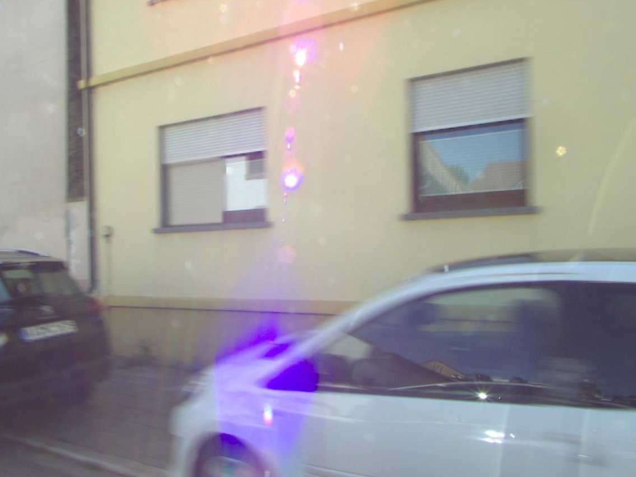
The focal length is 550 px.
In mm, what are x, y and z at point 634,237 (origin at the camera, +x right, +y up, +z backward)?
(2714, 0, -4999)

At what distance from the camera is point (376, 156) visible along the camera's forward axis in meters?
6.05

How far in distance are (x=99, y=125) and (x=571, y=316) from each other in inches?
295

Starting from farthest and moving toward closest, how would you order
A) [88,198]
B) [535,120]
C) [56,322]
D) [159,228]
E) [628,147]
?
[88,198] → [159,228] → [535,120] → [628,147] → [56,322]

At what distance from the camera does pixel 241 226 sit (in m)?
6.79

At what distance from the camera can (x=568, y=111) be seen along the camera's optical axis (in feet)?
17.2

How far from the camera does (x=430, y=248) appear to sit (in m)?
5.79

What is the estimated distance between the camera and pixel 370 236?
6101 millimetres

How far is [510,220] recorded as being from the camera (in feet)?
17.9

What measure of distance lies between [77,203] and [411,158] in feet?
17.6

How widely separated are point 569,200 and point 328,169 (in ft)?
8.08

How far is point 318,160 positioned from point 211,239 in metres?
1.79

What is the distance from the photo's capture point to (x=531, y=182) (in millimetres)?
5494

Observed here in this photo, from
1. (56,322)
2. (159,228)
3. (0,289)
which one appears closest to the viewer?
(56,322)

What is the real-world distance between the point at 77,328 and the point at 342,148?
10.9 ft

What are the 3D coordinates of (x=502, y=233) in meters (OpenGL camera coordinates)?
(1.77, 0.04, -5.48)

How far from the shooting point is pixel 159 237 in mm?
7512

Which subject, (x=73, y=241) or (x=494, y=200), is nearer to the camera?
(x=494, y=200)

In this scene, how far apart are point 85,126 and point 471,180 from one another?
20.5ft

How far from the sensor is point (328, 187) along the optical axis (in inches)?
249

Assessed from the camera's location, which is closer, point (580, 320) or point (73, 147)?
point (580, 320)

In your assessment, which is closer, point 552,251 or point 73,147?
point 552,251

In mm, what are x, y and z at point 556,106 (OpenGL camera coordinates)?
(2170, 1164, -5297)
